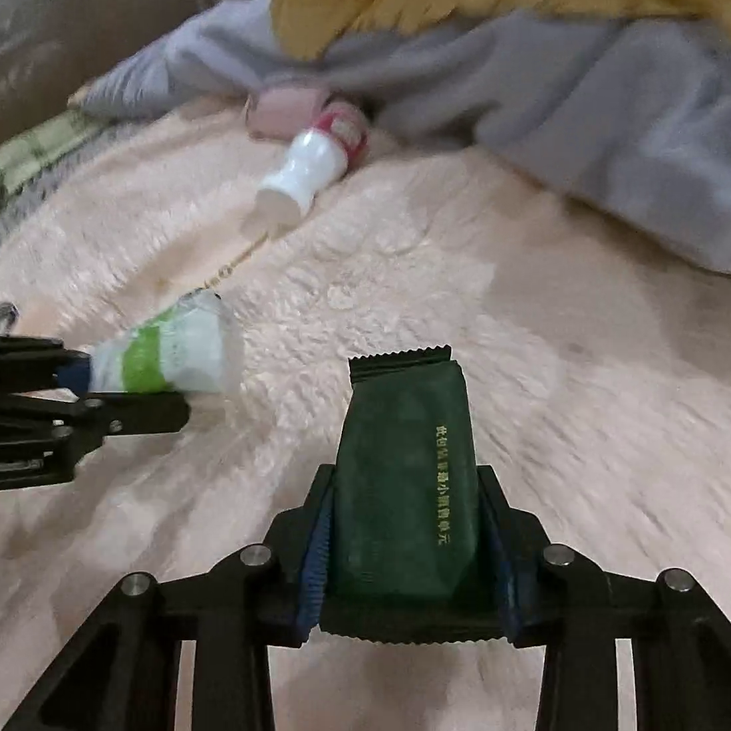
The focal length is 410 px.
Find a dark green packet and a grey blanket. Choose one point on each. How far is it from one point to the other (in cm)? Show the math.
Dark green packet: pixel (406, 482), depth ≈ 9.8 cm
Grey blanket: pixel (694, 173), depth ≈ 11.5 cm
Gap across the image ≈ 15.4 cm
Depth gap = 11.5 − 9.8 = 1.7 cm
Straight-line distance = √(gap across the image² + depth gap²) = √(15.4² + 1.7²) = 15.5 cm
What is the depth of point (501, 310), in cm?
19.9
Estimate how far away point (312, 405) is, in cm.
18.7
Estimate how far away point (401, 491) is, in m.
0.10
